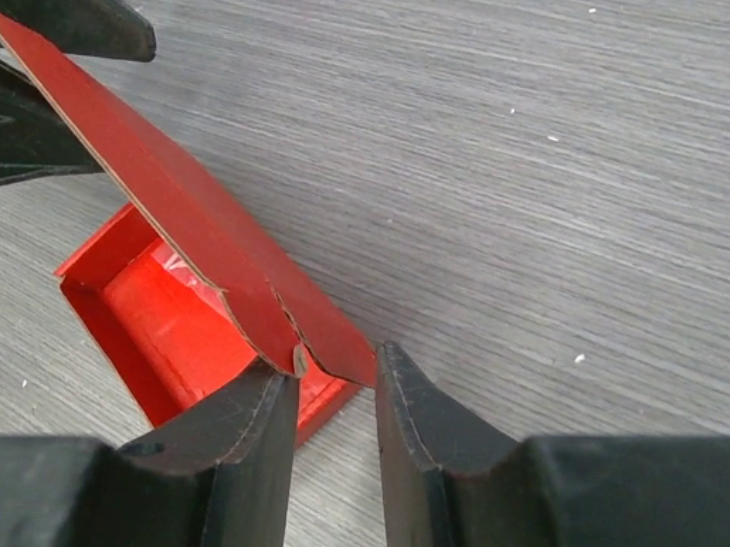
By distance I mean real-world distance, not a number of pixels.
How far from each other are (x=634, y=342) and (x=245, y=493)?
16.9cm

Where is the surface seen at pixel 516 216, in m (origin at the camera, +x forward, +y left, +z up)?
(0.224, -0.060, 0.023)

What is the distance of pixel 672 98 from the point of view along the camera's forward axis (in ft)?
0.731

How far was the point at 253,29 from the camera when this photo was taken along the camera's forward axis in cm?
29.1

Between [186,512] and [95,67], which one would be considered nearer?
[186,512]

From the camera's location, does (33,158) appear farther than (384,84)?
No

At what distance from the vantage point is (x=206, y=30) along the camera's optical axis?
0.299 m

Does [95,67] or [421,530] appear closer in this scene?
[421,530]

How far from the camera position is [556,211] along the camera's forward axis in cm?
22.0

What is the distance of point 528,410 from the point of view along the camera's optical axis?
0.200 metres

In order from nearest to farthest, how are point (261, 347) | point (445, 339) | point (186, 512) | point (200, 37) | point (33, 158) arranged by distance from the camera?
1. point (186, 512)
2. point (261, 347)
3. point (33, 158)
4. point (445, 339)
5. point (200, 37)

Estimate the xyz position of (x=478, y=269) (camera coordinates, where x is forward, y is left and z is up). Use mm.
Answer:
(221, -45, 1)

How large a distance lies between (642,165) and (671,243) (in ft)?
0.109

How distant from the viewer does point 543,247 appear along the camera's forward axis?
21.7 cm

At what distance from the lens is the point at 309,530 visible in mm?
205

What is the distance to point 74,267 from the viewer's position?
242 mm

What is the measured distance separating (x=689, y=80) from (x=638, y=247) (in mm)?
74

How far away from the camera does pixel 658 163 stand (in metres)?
0.216

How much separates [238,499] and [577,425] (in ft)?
0.519

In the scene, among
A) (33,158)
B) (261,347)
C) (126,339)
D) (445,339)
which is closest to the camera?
(261,347)

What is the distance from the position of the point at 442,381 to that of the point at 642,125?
0.128m

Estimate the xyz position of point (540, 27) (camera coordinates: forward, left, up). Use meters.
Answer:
(0.248, -0.077, 0.108)
